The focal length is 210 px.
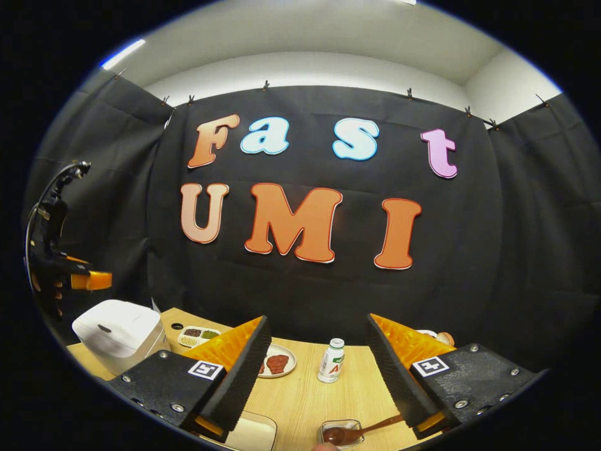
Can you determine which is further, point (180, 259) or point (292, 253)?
point (180, 259)

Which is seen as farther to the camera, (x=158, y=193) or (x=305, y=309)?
(x=158, y=193)

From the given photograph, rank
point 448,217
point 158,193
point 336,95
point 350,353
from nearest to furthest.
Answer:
point 350,353 < point 448,217 < point 336,95 < point 158,193

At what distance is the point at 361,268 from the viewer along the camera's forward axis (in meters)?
0.78

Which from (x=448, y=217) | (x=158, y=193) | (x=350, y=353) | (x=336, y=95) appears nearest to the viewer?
(x=350, y=353)

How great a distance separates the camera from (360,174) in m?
0.80

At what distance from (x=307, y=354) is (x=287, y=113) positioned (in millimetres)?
1230

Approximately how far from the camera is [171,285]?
1022 millimetres

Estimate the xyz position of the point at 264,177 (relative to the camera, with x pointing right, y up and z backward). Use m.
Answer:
(-0.163, 0.242, -0.870)

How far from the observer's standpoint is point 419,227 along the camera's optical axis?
2.444 ft

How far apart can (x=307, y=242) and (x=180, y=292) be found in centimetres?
88.8

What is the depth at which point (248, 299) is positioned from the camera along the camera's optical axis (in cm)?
87.7

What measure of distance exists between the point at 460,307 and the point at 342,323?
589 mm

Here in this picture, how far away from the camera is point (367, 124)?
2.680ft

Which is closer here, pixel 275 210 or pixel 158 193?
pixel 275 210

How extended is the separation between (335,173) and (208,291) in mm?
891

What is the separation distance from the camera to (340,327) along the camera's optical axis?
79.3 centimetres

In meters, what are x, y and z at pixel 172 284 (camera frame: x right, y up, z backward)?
(-0.805, -0.403, -1.022)

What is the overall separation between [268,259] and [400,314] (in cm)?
65.3

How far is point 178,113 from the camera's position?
3.203 ft

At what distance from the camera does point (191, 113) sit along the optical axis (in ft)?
3.14

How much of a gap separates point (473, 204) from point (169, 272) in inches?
68.14

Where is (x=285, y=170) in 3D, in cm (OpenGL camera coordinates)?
(-7.0, 27.3, -85.7)
